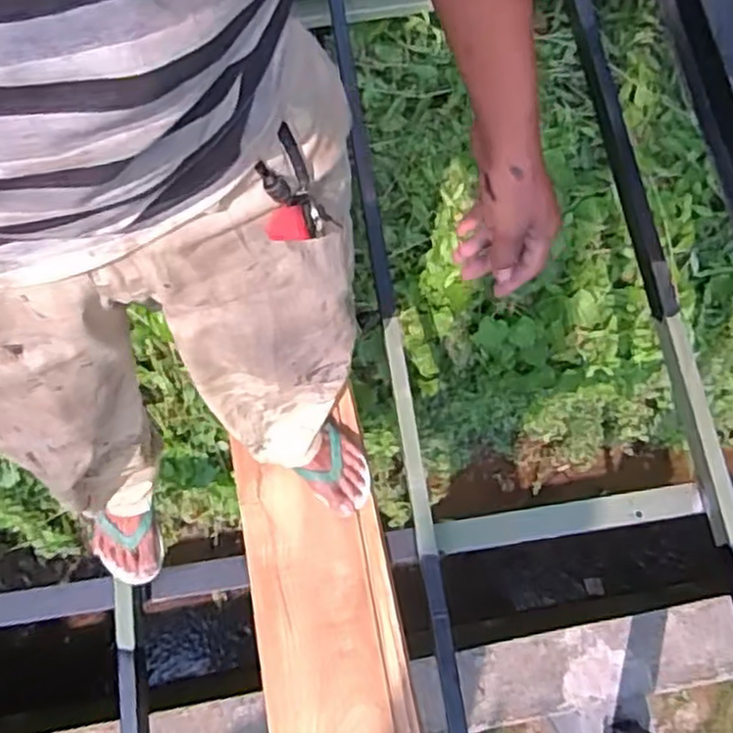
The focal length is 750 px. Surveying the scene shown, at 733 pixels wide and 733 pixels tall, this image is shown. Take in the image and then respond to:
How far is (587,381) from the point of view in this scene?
7.288 feet

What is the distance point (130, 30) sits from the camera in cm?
26.6

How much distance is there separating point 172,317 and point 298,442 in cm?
46.4

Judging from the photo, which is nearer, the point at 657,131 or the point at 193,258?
the point at 193,258

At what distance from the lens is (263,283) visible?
643 millimetres

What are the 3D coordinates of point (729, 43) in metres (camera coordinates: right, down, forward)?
(0.733, -0.652, 1.513)

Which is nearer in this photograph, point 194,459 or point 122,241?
point 122,241

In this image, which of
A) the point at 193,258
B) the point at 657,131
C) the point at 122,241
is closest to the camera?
the point at 122,241

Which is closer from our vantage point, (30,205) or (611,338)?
(30,205)

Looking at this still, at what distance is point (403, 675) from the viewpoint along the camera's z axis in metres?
1.184

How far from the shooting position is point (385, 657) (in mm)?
1183

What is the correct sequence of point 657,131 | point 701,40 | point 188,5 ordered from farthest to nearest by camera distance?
point 657,131, point 701,40, point 188,5

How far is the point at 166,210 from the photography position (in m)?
0.498

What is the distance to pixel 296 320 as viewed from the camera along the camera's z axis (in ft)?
2.457

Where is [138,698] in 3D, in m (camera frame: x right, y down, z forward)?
(-0.356, 0.518, 1.169)

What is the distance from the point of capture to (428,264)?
1745 millimetres

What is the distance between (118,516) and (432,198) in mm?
1007

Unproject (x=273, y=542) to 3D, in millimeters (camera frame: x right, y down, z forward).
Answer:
(-152, 289, 1233)

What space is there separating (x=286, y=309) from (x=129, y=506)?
1.902 feet

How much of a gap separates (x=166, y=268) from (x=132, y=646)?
0.838 meters

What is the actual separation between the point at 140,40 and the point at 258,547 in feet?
3.438

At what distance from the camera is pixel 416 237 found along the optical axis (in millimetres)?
1737

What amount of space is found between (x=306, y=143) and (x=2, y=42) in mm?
328
